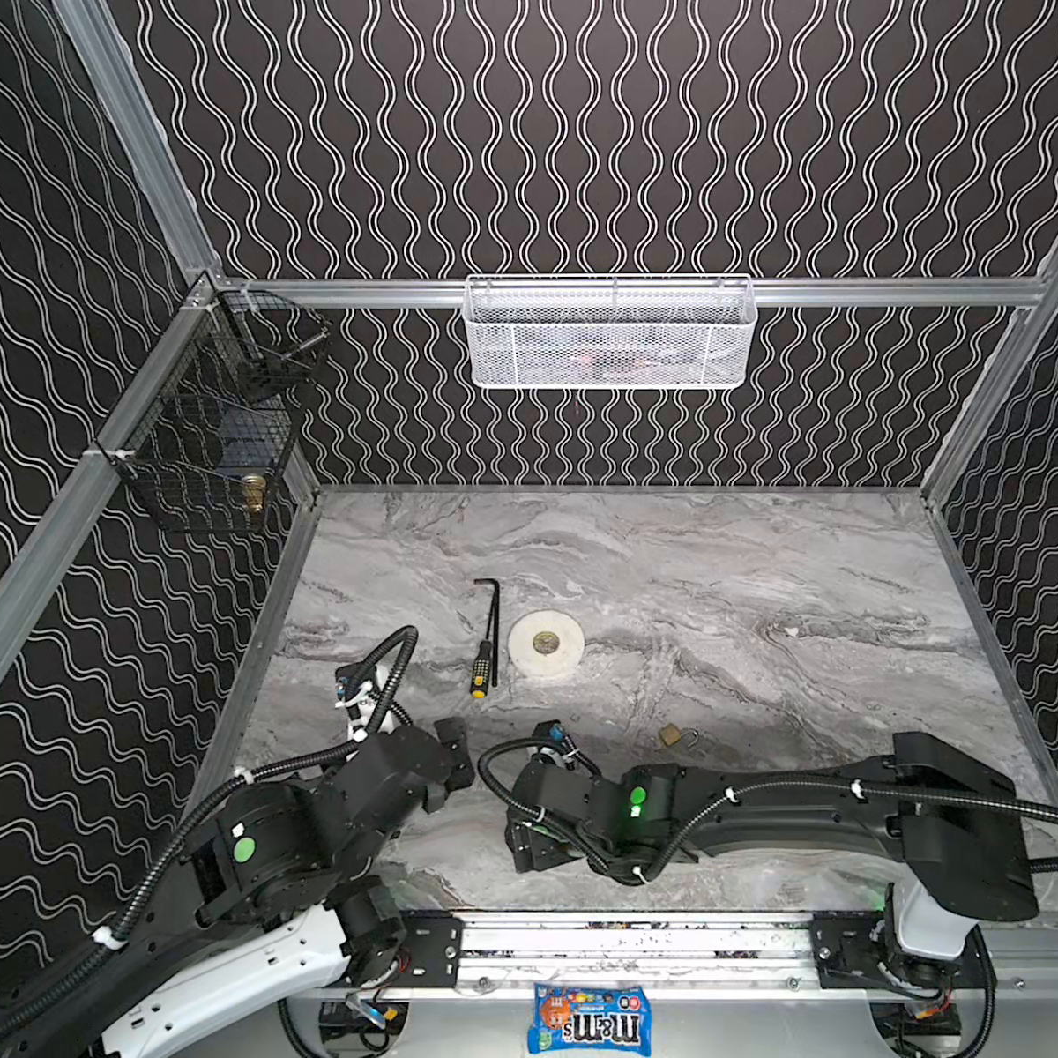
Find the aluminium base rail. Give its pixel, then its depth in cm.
(528, 949), 77.1 cm
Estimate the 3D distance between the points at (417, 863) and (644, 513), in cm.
67.2
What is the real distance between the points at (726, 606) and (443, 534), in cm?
50.0
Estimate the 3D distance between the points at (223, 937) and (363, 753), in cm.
14.4
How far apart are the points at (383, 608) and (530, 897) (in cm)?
49.7
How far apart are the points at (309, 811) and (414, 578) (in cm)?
62.6
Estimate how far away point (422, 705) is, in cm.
95.5
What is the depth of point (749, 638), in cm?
102.6
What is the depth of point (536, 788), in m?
0.595
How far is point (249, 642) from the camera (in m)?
1.074
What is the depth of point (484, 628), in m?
1.033
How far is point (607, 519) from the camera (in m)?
1.186
